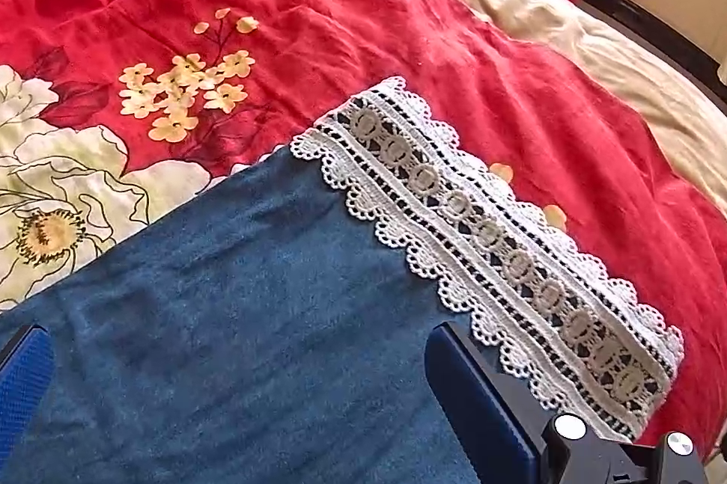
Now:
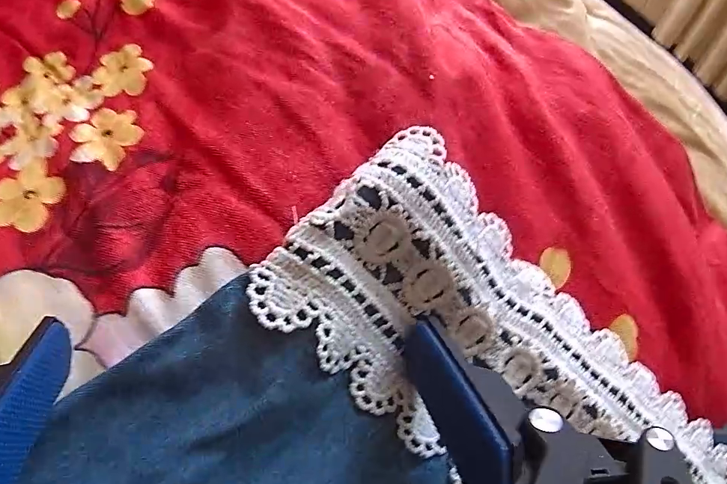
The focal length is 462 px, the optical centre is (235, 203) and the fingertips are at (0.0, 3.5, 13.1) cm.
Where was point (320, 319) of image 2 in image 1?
[325, 155]
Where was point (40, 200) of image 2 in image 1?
[183, 127]
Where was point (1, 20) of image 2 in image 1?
[154, 32]
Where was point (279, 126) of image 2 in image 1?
[324, 88]
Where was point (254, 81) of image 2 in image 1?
[311, 67]
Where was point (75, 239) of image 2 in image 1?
[203, 145]
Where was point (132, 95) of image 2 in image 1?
[241, 77]
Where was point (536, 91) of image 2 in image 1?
[503, 76]
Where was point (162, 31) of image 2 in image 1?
[261, 42]
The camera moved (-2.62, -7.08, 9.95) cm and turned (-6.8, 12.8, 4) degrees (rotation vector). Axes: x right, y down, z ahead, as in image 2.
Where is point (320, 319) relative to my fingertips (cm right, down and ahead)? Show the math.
In image 1: (325, 155)
Lens distortion: small
Corrected for the turn = (325, 155) rotated by (6.8, -12.8, -4) degrees = (216, 97)
Disparity in y = 97 − 319 = -222 px
Pixels from centre = 97 − 203 = -106 px
Depth = (focal length × move down − pixels from centre × move ahead) / disparity = (462 × (-7.08) − (-106) × 9.95) / (-222) = (-3270.96 − (-1054.7)) / (-222) = -2216.26 / (-222) = 10.0 cm
Right of the camera = (x − centre x) × depth / focal length = (320 − 235) × 10.0 / 462 = 1.8 cm
Down from the camera = (y − centre y) × depth / focal length = (319 − 203) × 10.0 / 462 = 2.5 cm
From the fingertips = (right, down, depth) − fingertips = (1.8, 2.5, 10.0) − (0.0, 3.5, 13.1) = (1.8, -1.0, -3.1) cm
Between the fingers? maybe
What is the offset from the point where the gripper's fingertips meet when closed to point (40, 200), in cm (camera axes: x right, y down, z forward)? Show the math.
In image 1: (183, 127)
Lens distortion: small
Corrected for the turn = (183, 127) rotated by (6.8, -12.8, -4) degrees = (63, 71)
Disparity in y = 71 − 200 = -129 px
Pixels from centre = 71 − 203 = -132 px
Depth = (focal length × move down − pixels from centre × move ahead) / disparity = (462 × (-7.08) − (-132) × 9.95) / (-129) = (-3270.96 − (-1313.4)) / (-129) = -1957.56 / (-129) = 15.2 cm
Right of the camera ≈ -6.8 cm
Down from the camera ≈ -0.1 cm
From the fingertips = (right, down, depth) − fingertips = (-6.8, -0.1, 15.2) − (0.0, 3.5, 13.1) = (-6.8, -3.6, 2.1) cm
Between the fingers? no
